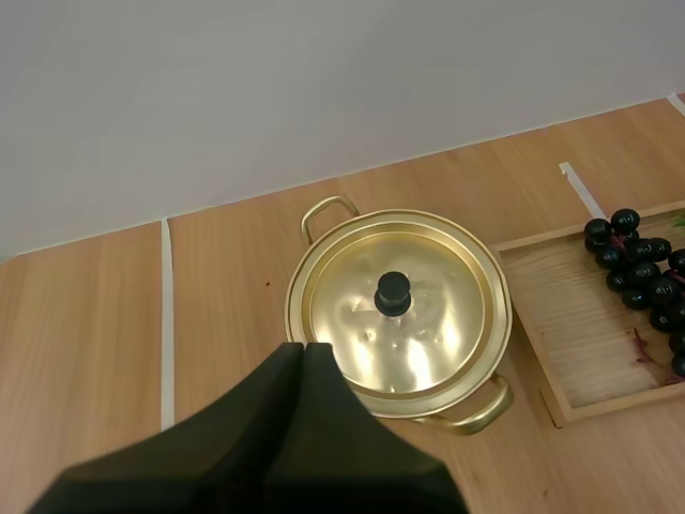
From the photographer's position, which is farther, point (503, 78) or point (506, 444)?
point (503, 78)

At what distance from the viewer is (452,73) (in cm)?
39.6

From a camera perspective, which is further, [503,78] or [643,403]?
[503,78]

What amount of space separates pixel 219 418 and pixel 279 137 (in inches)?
14.73

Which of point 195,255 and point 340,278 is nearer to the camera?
point 340,278

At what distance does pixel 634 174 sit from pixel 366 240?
0.31 m

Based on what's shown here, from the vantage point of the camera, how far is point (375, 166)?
0.48 metres

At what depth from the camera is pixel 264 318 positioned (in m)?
0.40

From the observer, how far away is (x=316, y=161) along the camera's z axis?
45.4cm

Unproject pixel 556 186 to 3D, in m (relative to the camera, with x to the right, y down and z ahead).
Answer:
(0.221, -0.074, 0.445)

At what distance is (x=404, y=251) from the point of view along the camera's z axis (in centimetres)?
34.0

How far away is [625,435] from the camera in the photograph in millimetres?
318

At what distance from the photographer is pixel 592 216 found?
1.381 ft

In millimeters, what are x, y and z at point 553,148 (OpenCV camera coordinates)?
(232, -123, 472)

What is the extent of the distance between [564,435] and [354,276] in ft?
0.68

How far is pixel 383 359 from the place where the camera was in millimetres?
297

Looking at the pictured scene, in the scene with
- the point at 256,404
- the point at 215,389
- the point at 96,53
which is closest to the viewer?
the point at 256,404

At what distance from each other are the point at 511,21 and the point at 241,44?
0.765 feet

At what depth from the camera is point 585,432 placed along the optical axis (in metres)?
0.32

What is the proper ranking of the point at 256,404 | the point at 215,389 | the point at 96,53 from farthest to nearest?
1. the point at 215,389
2. the point at 96,53
3. the point at 256,404

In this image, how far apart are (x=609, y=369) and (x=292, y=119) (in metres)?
0.35

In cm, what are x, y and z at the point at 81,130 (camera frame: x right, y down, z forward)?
(-23.1, -10.8, 35.4)

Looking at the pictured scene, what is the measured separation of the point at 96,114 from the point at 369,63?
0.773 ft
